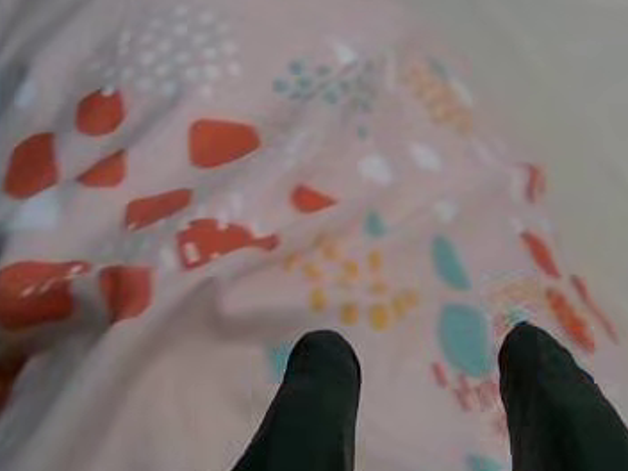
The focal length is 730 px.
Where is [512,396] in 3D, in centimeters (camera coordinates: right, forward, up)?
(2.6, 9.4, -2.1)

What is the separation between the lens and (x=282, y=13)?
0.357m

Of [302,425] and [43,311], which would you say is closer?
[302,425]

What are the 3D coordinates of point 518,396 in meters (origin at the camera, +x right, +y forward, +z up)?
(0.026, 0.092, -0.021)

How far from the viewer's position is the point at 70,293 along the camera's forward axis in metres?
0.226

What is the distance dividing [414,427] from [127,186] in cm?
13.5

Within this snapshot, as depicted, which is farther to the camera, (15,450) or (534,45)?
(534,45)

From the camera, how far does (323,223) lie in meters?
0.265

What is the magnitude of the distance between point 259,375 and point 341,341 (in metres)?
0.108

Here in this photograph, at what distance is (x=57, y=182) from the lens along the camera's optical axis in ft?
0.917

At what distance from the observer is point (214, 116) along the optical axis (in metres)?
0.300

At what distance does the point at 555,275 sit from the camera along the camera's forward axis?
0.348 metres

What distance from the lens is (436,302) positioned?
0.873ft

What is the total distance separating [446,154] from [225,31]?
121 mm

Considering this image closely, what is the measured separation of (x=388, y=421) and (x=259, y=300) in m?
0.052

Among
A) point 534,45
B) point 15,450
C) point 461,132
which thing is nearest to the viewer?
point 15,450

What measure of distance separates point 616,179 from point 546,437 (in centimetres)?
52.3

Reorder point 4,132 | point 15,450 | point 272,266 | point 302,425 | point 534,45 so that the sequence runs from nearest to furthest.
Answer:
point 302,425 < point 15,450 < point 272,266 < point 4,132 < point 534,45

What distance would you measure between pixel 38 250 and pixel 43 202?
25mm

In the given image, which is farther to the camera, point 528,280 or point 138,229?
point 528,280

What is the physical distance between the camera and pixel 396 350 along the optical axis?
23.6cm

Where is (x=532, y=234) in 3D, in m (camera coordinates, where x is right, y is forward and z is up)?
(0.110, 0.361, 0.001)

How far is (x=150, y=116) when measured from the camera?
0.964ft
